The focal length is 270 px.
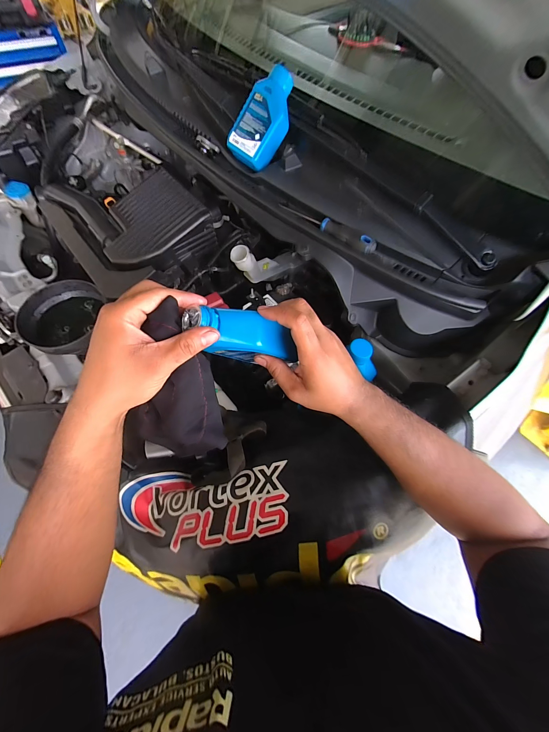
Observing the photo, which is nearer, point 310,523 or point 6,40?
point 310,523

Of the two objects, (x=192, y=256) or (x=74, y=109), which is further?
(x=74, y=109)

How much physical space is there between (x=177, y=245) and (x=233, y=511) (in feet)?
1.883

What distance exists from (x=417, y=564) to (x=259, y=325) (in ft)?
5.184

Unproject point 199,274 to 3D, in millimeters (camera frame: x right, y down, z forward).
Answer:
(-183, -223, 664)

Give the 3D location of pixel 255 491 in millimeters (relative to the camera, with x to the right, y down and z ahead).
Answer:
(-27, 176, 381)

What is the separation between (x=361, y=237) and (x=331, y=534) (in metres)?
0.428

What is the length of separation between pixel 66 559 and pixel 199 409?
0.172m

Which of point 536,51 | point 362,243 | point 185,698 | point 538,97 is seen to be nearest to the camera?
point 185,698

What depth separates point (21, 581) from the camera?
0.234m

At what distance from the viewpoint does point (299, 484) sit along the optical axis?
0.373 m

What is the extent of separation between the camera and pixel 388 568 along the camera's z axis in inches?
53.18

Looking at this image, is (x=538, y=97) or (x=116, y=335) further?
(x=538, y=97)

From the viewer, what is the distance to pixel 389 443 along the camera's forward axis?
29.9 cm

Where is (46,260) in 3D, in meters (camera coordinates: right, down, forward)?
(-0.616, -0.286, 0.735)

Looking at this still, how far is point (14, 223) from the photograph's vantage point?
2.441ft

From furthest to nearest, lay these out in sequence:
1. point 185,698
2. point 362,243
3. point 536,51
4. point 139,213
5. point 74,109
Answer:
point 74,109
point 139,213
point 362,243
point 536,51
point 185,698

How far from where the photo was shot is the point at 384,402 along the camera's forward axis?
306mm

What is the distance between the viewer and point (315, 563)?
0.348 meters

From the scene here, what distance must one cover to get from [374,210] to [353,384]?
342 mm

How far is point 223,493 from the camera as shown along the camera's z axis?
0.390 meters

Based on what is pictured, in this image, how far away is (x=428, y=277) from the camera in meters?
0.442

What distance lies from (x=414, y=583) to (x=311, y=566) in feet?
4.427
